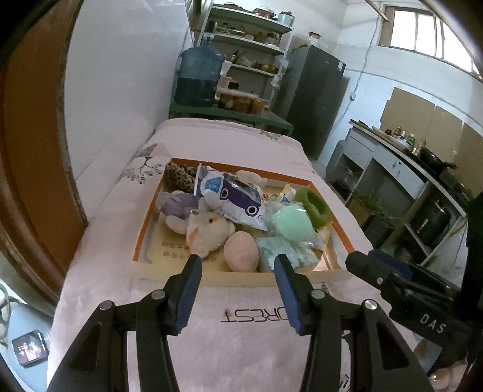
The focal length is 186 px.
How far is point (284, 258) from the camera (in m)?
0.111
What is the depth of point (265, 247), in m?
0.215
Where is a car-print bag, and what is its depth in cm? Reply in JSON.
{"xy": [233, 199], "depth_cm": 22.8}
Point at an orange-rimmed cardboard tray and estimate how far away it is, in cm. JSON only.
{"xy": [138, 241], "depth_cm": 17.2}
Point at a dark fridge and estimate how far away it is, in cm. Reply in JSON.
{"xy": [313, 96], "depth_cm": 180.4}
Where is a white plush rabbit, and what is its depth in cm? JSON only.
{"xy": [205, 231], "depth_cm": 20.6}
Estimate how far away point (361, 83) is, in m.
1.494
